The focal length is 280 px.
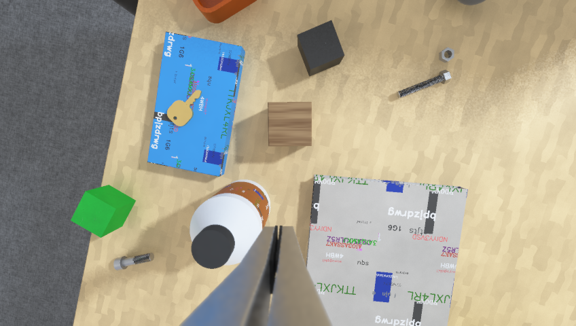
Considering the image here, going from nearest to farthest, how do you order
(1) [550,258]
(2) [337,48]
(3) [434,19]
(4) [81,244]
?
(2) [337,48]
(3) [434,19]
(1) [550,258]
(4) [81,244]

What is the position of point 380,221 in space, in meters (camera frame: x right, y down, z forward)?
(0.103, 0.065, 0.315)

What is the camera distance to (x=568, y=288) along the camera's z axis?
13.08 inches

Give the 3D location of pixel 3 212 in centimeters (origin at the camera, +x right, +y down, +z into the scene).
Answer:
(-131.1, 23.0, 129.9)

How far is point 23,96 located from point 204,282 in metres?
1.449

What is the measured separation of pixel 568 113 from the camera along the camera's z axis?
1.021 feet

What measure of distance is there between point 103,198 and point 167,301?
15.2 cm

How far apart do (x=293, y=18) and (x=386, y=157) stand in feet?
0.617

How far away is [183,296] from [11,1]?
1.590m

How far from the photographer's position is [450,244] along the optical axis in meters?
0.315

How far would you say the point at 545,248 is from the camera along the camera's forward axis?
0.328 meters

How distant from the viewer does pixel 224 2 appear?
0.937 feet

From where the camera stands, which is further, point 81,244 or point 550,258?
point 81,244

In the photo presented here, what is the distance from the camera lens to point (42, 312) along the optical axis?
1346 mm

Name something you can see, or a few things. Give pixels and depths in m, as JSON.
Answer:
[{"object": "key", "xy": [183, 110], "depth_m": 0.302}, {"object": "box", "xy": [210, 110], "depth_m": 0.305}, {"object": "block", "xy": [320, 48], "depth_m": 0.279}, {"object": "bottle", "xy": [229, 223], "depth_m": 0.226}, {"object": "cube", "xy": [289, 123], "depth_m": 0.281}, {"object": "bolt", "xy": [441, 78], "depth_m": 0.303}]

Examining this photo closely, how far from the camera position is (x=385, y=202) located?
0.313 m

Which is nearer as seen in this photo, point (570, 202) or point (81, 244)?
point (570, 202)

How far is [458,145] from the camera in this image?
320 mm
